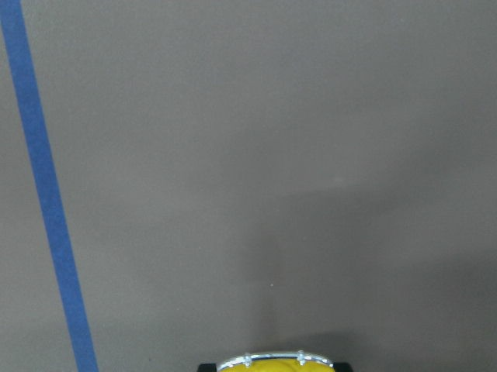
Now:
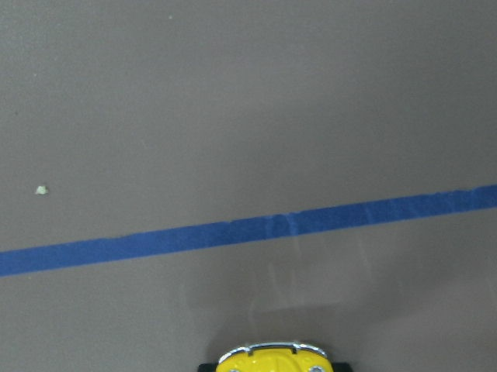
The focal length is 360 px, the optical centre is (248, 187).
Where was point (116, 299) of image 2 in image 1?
out of view
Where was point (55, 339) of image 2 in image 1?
out of view
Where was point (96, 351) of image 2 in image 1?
out of view
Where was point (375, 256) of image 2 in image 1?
out of view
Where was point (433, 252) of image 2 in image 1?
out of view
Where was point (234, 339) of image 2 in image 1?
out of view
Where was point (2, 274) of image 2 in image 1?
out of view
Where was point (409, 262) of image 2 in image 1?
out of view
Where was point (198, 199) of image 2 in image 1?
out of view
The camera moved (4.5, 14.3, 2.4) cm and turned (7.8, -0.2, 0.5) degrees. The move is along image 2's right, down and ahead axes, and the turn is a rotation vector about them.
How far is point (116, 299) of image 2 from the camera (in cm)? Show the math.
In image 1: out of view, so can't triangulate
Depth by eye ≈ 15.0 cm
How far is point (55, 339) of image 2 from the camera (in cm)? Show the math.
In image 1: out of view, so can't triangulate
Depth by eye ≈ 14.9 cm
